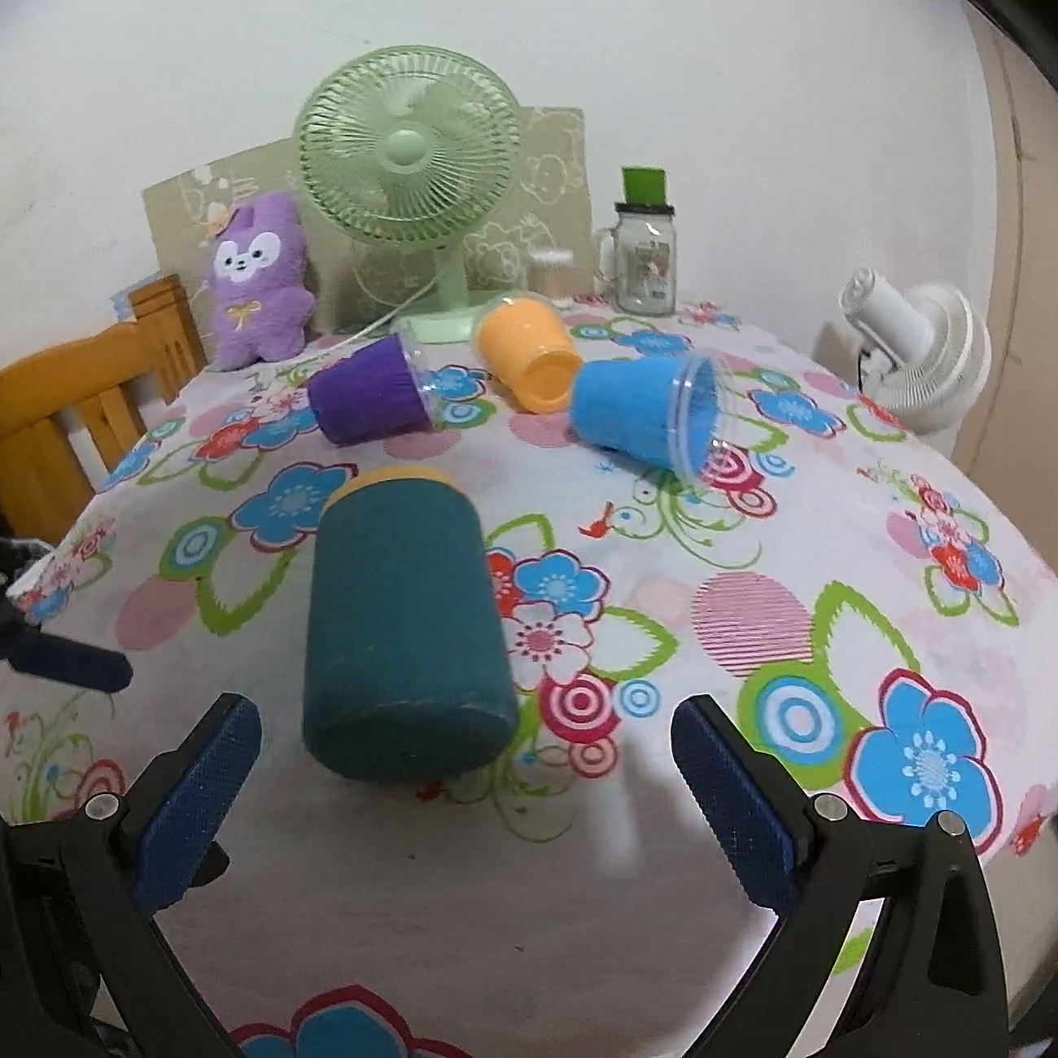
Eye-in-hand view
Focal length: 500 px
Input: 30 mm: is the teal cup seen at x=406, y=631 wider than that? (Y/N)
Output: Y
Input: Looking at this photo, what's the depth of the teal cup seen at x=406, y=631? Roughly is fine.
Output: About 135 mm from the camera.
Input: Please compute the straight-line distance between the flowered tabletop seen at x=836, y=619 and the teal cup seen at x=406, y=631. Roughly is fine.
Output: Estimated: 185 mm.
